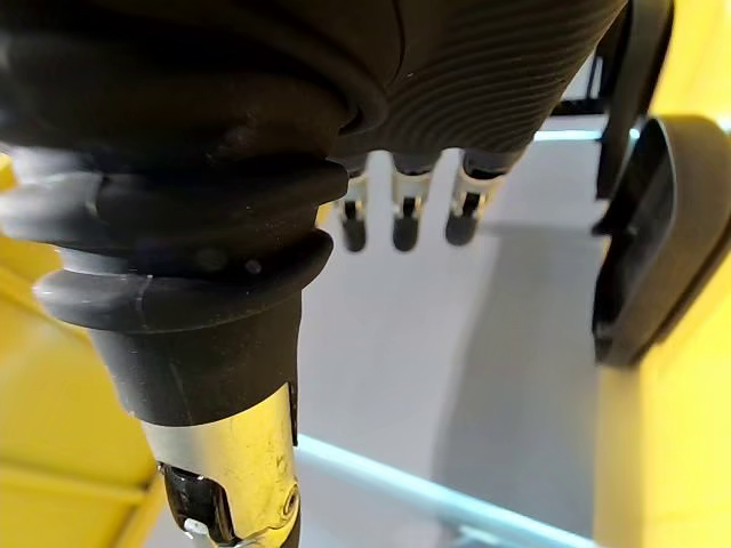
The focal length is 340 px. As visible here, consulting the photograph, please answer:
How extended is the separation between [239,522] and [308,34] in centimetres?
10.7

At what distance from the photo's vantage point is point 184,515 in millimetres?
86

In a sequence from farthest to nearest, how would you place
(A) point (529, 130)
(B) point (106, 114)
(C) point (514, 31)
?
(A) point (529, 130) > (C) point (514, 31) > (B) point (106, 114)

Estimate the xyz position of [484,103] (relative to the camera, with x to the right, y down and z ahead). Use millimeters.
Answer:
(29, -41, 77)

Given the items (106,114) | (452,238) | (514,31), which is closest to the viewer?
(106,114)

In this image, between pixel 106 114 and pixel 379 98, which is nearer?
pixel 106 114

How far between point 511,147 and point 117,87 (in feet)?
0.293

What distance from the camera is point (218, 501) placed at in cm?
8.4

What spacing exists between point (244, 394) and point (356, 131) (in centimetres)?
5.9

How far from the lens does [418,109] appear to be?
0.255 ft

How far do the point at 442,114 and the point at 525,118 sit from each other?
0.020 metres

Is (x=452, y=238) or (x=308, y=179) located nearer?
(x=308, y=179)

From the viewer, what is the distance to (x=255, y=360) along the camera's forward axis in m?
0.069

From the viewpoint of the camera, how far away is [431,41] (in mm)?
61

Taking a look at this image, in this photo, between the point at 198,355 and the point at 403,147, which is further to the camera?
the point at 403,147

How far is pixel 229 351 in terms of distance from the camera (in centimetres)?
6.5

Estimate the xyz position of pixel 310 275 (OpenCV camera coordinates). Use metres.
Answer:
(-0.009, -0.002, 0.067)

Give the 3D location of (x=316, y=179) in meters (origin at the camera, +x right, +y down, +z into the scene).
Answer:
(-0.007, -0.019, 0.061)

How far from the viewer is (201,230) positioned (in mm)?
50

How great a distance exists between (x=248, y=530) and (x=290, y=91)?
0.344ft

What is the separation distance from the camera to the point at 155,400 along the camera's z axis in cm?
6.7

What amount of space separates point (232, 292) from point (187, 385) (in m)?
0.023

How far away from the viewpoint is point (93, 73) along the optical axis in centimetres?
3.9
